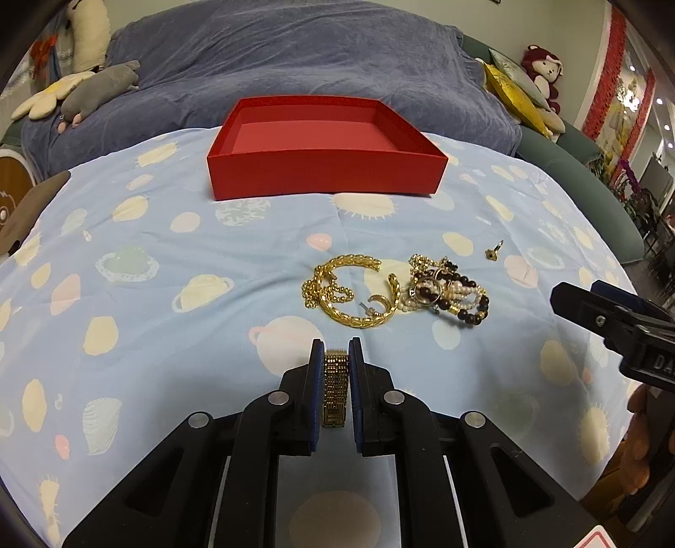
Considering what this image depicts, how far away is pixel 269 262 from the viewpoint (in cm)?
18.5

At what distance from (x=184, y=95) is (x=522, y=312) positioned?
1.00 metres

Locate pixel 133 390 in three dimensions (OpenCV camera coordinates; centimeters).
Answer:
(-12.4, 6.5, 11.2)

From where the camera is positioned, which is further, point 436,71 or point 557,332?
point 436,71

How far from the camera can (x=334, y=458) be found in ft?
0.37

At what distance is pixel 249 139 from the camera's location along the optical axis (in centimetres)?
32.0

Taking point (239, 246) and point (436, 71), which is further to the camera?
point (436, 71)

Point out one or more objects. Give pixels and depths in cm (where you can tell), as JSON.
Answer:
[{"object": "light blue planet-print cloth", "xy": [169, 253], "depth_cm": 17.8}, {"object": "purple-blue throw", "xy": [295, 55]}, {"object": "small ring", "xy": [495, 250]}, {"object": "gold mesh bracelet", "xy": [336, 388]}, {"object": "empty red box", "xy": [325, 146]}]

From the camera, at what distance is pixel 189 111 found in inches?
23.24

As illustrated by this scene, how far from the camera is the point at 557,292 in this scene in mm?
108

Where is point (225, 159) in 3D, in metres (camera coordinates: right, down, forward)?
(-0.099, -0.108, 0.194)

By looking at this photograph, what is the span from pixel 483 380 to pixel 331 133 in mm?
376

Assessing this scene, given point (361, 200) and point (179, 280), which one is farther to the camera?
point (361, 200)

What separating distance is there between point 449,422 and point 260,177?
232mm

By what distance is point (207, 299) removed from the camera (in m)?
0.16

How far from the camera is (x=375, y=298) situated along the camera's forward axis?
0.587 ft

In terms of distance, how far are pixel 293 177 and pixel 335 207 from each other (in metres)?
0.05

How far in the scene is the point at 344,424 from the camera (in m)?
0.12
